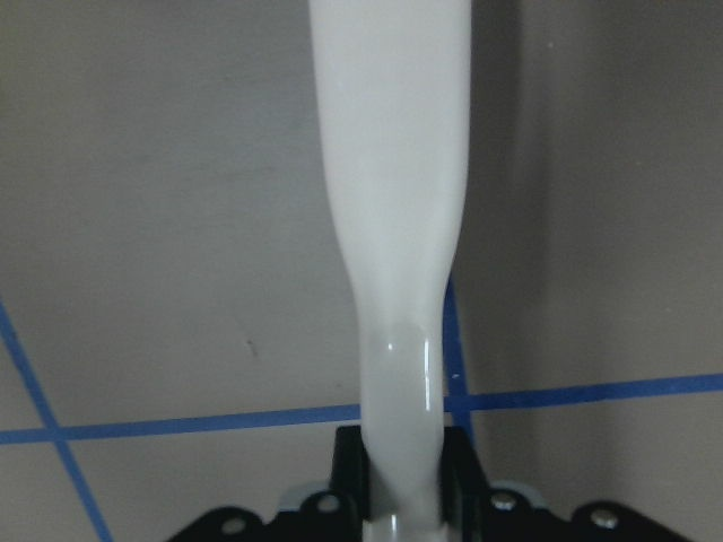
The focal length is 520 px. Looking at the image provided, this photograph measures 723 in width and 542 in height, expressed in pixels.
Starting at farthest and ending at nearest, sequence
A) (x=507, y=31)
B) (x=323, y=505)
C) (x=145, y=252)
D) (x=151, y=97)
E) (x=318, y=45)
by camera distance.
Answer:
(x=145, y=252)
(x=151, y=97)
(x=507, y=31)
(x=318, y=45)
(x=323, y=505)

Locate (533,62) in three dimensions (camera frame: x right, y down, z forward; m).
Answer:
(0.066, -0.082, 0.207)

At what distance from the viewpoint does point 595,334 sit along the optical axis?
0.810 ft

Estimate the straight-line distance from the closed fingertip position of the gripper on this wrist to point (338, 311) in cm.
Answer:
10.7

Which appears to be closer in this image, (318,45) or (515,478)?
(318,45)

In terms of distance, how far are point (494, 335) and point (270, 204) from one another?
123 mm

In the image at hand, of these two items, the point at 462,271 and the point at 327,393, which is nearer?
the point at 462,271

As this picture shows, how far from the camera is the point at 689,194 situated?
22.0cm

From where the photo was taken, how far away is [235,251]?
0.250 meters

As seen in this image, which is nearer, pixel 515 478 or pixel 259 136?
pixel 259 136

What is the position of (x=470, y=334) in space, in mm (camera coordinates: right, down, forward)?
(50, 33, 253)

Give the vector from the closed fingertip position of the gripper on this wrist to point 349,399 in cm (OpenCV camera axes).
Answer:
(-2.1, 0.9, 11.4)

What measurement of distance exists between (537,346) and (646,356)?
5.1cm

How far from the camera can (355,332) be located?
0.851 feet

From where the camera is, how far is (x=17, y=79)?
9.11 inches

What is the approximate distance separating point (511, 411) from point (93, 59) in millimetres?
256

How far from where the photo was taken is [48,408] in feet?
0.983

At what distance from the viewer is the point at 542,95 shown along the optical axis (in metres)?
0.211

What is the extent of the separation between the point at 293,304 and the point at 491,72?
0.454ft

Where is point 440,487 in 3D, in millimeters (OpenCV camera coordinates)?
(20, 62, 146)

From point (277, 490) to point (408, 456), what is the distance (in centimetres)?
18.8

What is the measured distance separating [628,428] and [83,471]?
31.1 centimetres

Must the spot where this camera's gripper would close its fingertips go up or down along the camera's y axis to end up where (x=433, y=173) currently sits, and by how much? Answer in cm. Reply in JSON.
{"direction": "up", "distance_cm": 8.4}

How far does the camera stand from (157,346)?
0.276m

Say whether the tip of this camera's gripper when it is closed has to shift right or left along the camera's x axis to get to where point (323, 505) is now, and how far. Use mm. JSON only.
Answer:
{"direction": "left", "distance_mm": 20}

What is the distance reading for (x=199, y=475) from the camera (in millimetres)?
305

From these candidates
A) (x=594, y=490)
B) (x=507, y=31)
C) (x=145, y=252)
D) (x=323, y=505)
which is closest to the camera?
(x=323, y=505)
